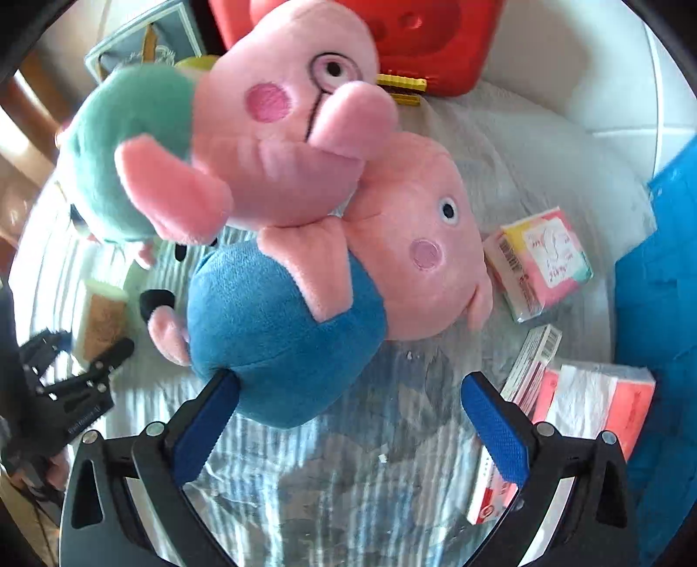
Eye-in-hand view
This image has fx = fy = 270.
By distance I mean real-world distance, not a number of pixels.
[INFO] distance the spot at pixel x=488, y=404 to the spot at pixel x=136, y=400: 26.5 cm.
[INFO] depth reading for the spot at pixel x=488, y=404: 8.6 cm.
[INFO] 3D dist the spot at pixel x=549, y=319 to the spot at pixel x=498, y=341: 6.0 cm.
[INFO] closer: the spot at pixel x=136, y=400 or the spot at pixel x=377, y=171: The spot at pixel x=377, y=171.
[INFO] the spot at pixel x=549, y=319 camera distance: 18.5 cm.
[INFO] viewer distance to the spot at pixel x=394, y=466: 16.3 cm.
